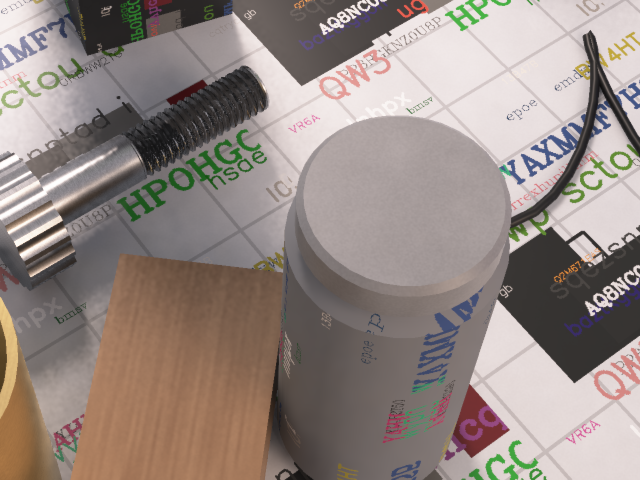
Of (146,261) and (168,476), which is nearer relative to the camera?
(168,476)

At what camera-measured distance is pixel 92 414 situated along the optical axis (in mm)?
431

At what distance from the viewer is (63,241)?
1.547 ft

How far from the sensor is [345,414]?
0.403m

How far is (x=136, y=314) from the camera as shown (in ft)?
1.479

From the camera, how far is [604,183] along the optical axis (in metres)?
0.536

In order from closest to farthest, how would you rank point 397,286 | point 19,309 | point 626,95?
point 397,286, point 19,309, point 626,95

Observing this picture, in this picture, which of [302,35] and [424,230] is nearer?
[424,230]

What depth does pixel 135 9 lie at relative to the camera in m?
0.545

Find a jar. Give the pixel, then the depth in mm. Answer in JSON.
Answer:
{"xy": [387, 296], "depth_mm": 342}

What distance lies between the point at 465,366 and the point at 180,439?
3.86 inches

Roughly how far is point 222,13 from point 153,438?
0.214 meters

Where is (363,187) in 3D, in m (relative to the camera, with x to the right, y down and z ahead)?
(0.012, -0.014, 0.356)

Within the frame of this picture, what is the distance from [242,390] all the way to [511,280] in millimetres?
127

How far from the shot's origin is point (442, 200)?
0.355 metres

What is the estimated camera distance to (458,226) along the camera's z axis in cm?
35.1

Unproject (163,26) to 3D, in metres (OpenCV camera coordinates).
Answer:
(-0.066, -0.090, 0.561)

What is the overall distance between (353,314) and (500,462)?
0.140 m
